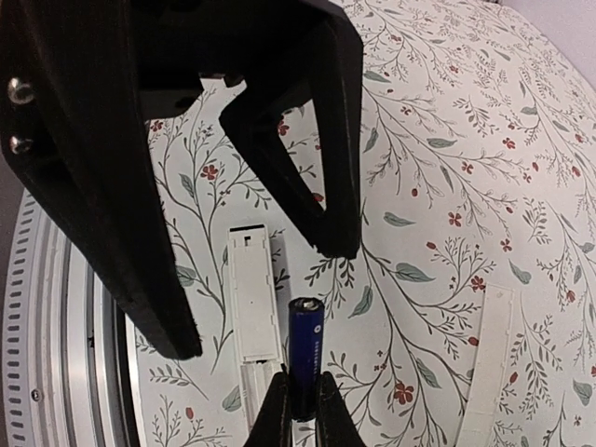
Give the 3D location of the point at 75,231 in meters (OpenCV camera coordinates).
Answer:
(-0.050, 0.002, 0.060)

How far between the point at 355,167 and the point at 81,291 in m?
0.243

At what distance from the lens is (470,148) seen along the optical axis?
28.3cm

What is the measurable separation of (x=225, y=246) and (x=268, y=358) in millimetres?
94

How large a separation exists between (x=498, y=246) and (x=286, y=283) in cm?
18.2

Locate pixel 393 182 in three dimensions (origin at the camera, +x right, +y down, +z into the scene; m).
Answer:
(0.081, -0.034, 0.264)

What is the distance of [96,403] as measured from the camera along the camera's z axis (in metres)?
0.178

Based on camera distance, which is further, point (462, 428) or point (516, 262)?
point (516, 262)

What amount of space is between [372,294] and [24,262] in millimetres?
318

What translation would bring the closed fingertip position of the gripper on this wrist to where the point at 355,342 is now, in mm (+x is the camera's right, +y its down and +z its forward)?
(37, 31, 112)

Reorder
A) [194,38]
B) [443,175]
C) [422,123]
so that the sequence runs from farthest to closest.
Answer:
[422,123] → [443,175] → [194,38]

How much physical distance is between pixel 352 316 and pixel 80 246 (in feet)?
0.610

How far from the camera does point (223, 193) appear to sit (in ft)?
0.848

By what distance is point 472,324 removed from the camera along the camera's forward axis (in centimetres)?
20.7

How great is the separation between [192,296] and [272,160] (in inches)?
5.69

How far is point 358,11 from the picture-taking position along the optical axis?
16.03 inches

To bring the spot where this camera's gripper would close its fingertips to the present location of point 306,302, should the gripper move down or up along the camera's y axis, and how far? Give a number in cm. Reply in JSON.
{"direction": "up", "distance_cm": 3.0}

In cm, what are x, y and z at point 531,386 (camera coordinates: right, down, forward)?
(18.3, 13.1, 18.1)

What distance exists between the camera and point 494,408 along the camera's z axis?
17.4 centimetres

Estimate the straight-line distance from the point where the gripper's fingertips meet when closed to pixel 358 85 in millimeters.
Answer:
99

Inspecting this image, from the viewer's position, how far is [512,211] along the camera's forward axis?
9.88 inches

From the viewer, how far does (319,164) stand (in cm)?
27.2

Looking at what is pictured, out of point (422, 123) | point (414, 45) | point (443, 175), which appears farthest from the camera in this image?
point (414, 45)

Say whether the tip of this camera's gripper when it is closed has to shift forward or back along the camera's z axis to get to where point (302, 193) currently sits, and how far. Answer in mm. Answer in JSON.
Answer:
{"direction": "forward", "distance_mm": 21}

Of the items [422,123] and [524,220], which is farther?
[422,123]

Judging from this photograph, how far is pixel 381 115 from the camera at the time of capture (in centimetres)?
29.9

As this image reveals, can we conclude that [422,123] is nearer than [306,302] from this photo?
No
